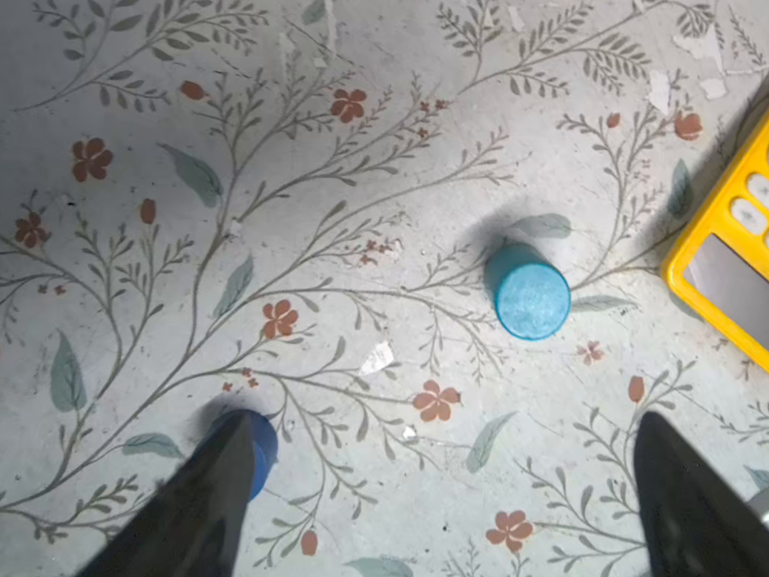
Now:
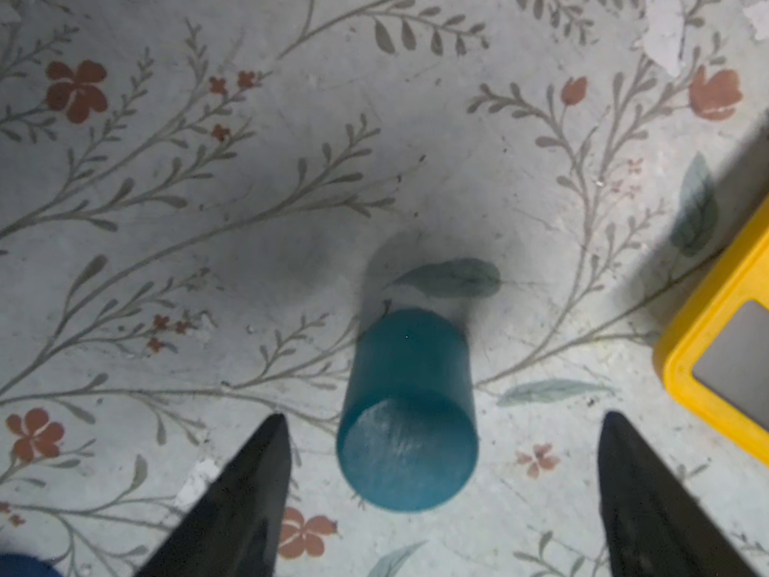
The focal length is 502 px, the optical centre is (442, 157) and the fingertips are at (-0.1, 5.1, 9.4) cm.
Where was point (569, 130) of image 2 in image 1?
[610, 141]
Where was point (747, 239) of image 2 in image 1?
[708, 199]
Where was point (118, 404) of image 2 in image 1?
[335, 299]
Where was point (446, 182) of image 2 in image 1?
[543, 167]
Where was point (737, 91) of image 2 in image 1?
[699, 125]
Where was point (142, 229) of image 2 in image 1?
[369, 186]
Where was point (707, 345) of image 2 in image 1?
[691, 259]
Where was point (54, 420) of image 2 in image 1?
[293, 308]
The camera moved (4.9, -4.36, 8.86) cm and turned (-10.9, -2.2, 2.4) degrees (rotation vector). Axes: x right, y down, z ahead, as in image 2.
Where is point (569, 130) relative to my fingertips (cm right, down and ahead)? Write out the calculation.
In image 1: (610, 141)
Lens distortion: small
Without the rotation = (610, 141) rotated by (10.9, 2.2, -2.4) degrees = (634, 35)
Parallax in y = 35 - 130 = -95 px
Pixels from centre = 35 - 157 = -122 px
Depth = (focal length * move down - pixels from centre * move ahead) / parallax = (502 * (-4.36) - (-122) * 8.86) / (-95) = (-2188.72 - (-1080.92)) / (-95) = -1107.8 / (-95) = 11.7 cm
Right of the camera = (x - centre x) * depth / focal length = (569 - 442) * 11.7 / 502 = 3.0 cm
Down from the camera = (y - centre y) * depth / focal length = (130 - 157) * 11.7 / 502 = -0.6 cm
Offset = (right, down, depth) - fingertips = (3.0, -0.6, 11.7) - (-0.1, 5.1, 9.4) = (3.1, -5.7, 2.3) cm
Between the fingers? no
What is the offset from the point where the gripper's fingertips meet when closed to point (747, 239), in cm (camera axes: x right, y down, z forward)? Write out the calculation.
In image 1: (708, 199)
Lens distortion: small
Without the rotation = (708, 199) rotated by (10.9, 2.2, -2.4) degrees = (734, 91)
Parallax in y = 91 - 239 = -148 px
Pixels from centre = 91 - 157 = -66 px
Depth = (focal length * move down - pixels from centre * move ahead) / parallax = (502 * (-4.36) - (-66) * 8.86) / (-148) = (-2188.72 - (-584.76)) / (-148) = -1603.96 / (-148) = 10.8 cm
Right of the camera: about 6.6 cm
Down from the camera: about 1.6 cm
Offset = (right, down, depth) - fingertips = (6.6, 1.6, 10.8) - (-0.1, 5.1, 9.4) = (6.7, -3.5, 1.4) cm
Between the fingers? no
